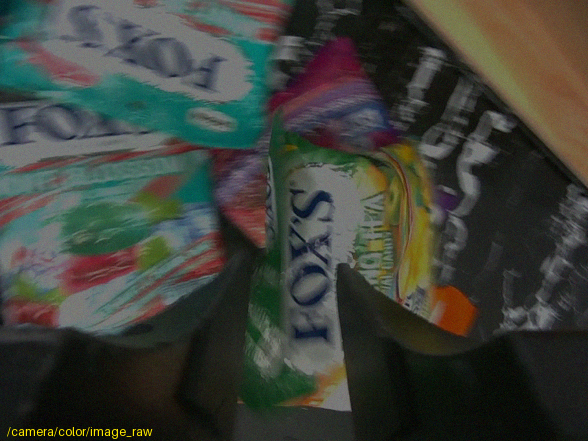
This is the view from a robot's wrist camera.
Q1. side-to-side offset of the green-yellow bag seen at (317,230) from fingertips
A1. For the green-yellow bag seen at (317,230): 11 mm to the right.

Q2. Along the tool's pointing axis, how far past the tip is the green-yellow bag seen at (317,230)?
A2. 20 mm more.

